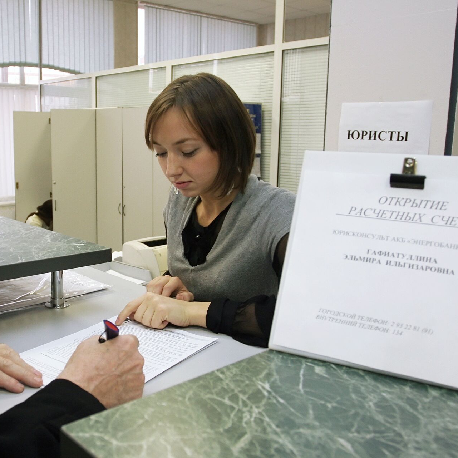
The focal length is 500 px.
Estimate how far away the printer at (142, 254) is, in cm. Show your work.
Edge pixels: (122, 257), (167, 257)
Real size ≈ 17.5 cm
Size in pixels = 167 - 122 = 45 px
Depth = focal length * real size / size in pixels = 500 * 17.5 / 45 = 194.4 cm
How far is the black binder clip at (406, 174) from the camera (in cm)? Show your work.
Edge pixels: (389, 177), (425, 177)
Real size ≈ 4.1 cm
Size in pixels = 425 - 389 = 36 px
Depth = focal length * real size / size in pixels = 500 * 4.1 / 36 = 56.9 cm
